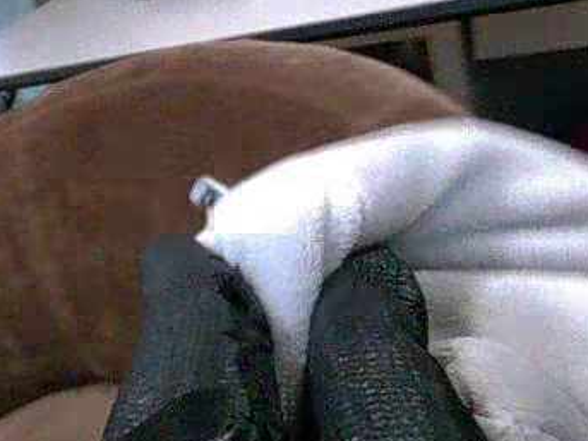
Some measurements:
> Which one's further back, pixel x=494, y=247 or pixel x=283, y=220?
Pixel x=494, y=247
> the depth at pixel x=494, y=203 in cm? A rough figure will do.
11 centimeters
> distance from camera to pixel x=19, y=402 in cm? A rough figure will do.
87 centimeters
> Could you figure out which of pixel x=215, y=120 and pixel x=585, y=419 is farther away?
Pixel x=215, y=120
